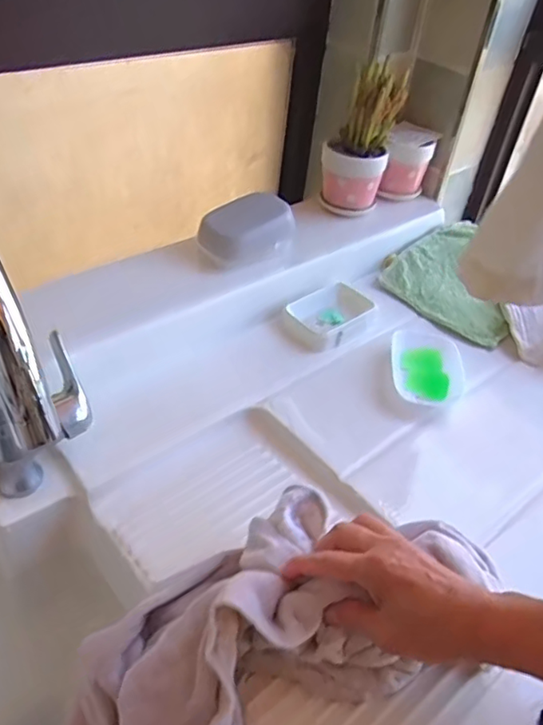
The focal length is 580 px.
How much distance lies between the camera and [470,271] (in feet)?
0.862

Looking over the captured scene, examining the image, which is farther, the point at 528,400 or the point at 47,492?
the point at 528,400

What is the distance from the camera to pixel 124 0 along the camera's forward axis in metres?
0.891

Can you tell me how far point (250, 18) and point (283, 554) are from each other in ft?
2.674

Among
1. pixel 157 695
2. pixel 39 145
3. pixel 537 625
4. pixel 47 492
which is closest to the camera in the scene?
pixel 537 625

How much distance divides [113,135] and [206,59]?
17.2 cm

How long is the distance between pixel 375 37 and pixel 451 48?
0.115 m

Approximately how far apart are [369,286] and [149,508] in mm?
446

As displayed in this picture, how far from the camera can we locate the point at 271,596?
1.404 ft

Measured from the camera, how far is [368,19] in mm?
823

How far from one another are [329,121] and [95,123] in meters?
0.379

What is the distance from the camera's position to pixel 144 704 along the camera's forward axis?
410 mm

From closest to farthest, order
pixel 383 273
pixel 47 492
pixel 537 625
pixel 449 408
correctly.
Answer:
pixel 537 625 < pixel 47 492 < pixel 449 408 < pixel 383 273

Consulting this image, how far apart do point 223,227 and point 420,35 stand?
0.441m

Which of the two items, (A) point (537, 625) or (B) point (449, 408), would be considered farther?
(B) point (449, 408)

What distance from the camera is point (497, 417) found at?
25.65 inches

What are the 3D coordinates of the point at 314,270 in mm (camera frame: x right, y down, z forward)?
(59, -127, 805)

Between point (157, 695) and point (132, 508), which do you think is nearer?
point (157, 695)

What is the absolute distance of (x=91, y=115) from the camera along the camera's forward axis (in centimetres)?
76.3

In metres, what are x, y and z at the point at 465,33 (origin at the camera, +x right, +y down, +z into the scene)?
(0.275, -0.465, 0.824)

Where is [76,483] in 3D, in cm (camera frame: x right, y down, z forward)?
(-19.3, 12.0, 57.0)

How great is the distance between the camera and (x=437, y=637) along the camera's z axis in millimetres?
367

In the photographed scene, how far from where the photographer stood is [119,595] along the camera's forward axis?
0.566 m
